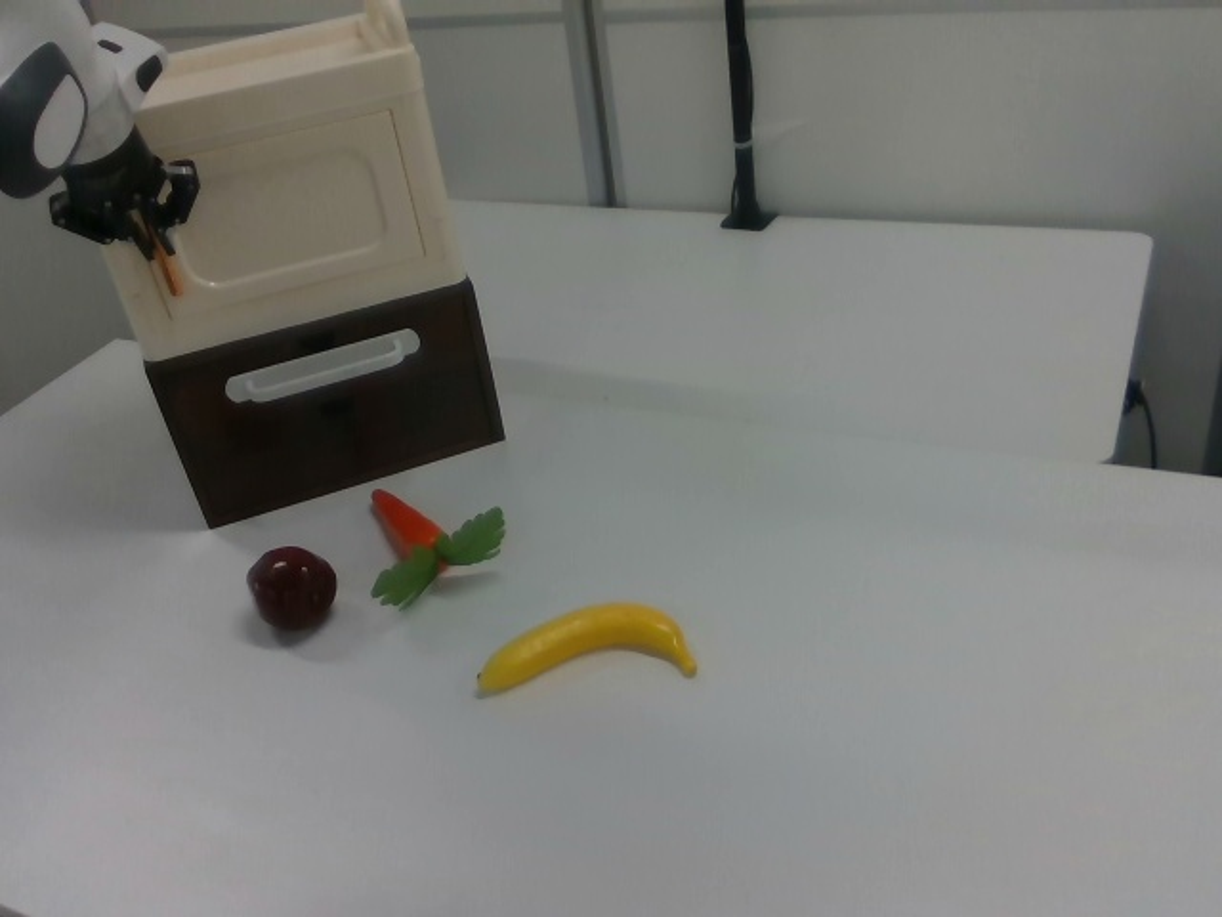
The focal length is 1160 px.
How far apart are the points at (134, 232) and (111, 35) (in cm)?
18.7
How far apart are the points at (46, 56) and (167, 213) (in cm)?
26.5
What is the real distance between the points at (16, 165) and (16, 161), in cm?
0.3
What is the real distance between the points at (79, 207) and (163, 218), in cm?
7.2
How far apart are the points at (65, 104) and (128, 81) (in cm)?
11.6
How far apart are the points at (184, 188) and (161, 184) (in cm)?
2.0
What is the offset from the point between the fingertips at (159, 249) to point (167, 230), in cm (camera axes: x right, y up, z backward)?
1.9, 1.3, 3.0
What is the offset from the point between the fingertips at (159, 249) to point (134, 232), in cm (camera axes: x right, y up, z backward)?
-0.5, 0.8, 4.6
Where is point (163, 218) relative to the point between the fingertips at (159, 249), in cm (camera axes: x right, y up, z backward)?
2.2, 2.0, 4.8
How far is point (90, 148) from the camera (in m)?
0.926
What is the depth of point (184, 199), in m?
1.058
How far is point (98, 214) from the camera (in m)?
1.066
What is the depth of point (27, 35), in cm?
80.6
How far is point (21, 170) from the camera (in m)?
0.811
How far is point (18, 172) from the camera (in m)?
0.809
